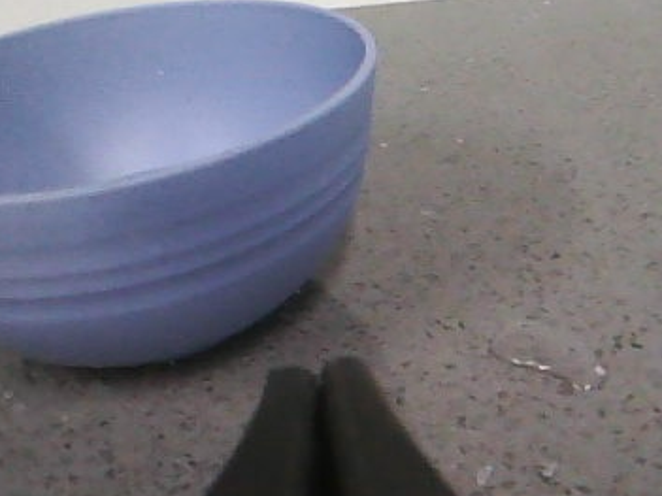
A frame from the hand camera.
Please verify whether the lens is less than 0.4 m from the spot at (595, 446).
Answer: Yes.
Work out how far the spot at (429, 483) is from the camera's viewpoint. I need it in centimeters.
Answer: About 8.6 cm.
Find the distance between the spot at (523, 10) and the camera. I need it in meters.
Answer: About 0.501 m.
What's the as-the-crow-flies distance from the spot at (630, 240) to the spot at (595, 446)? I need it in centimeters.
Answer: About 9.4 cm.
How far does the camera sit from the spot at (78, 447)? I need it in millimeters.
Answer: About 235 mm.
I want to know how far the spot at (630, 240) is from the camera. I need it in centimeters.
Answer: About 28.9 cm.
